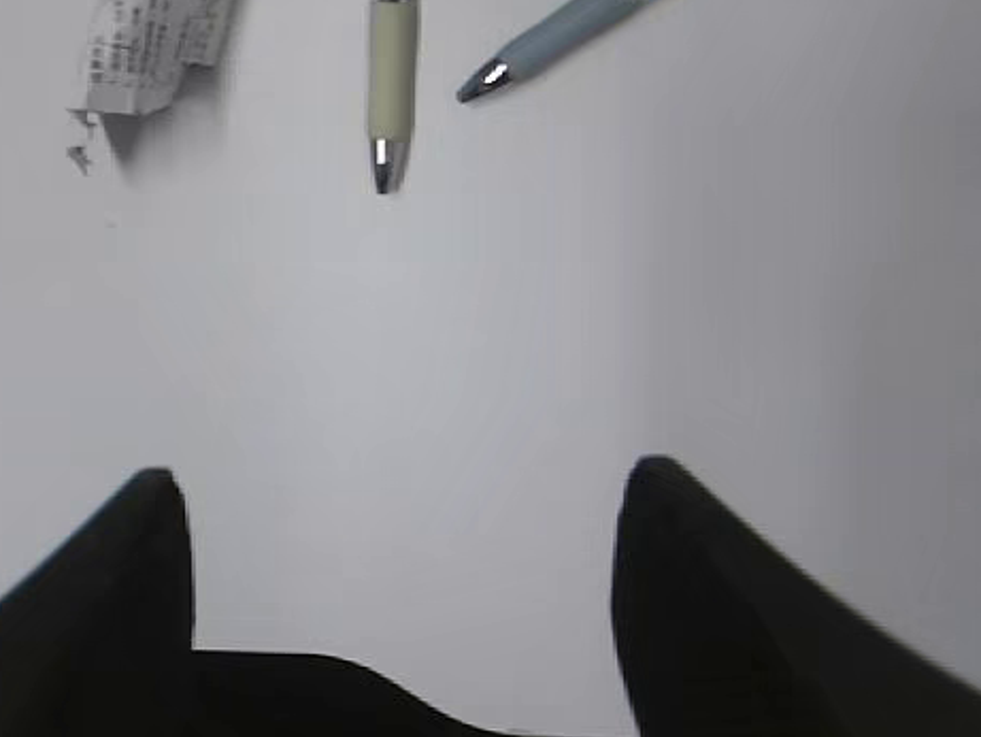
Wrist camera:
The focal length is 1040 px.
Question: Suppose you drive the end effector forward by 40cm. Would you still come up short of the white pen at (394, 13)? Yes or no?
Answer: no

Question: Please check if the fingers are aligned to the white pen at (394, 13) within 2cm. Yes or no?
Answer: no

